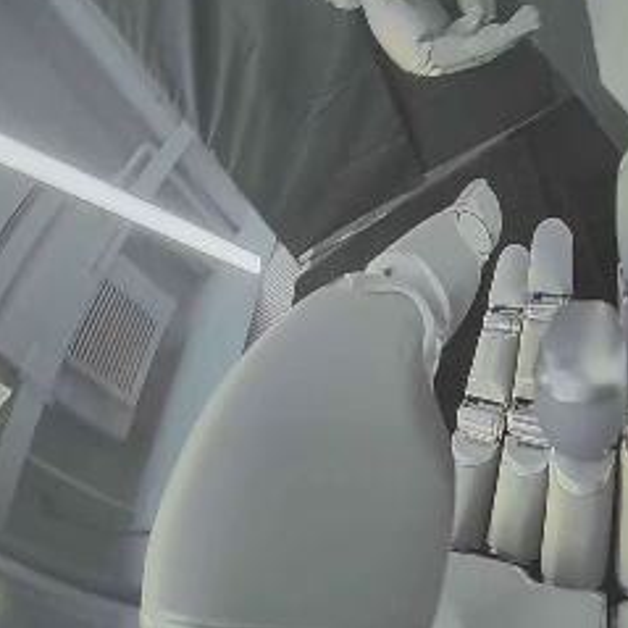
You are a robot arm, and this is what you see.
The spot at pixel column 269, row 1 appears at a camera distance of 4 ft.
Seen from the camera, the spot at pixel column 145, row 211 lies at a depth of 5 ft.
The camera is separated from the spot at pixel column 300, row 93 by 4 ft.
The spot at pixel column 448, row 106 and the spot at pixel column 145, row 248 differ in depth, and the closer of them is the spot at pixel column 448, row 106.
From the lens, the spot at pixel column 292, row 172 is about 5 ft away.
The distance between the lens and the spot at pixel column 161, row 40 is 4 ft.
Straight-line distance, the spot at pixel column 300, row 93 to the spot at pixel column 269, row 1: 1 ft.
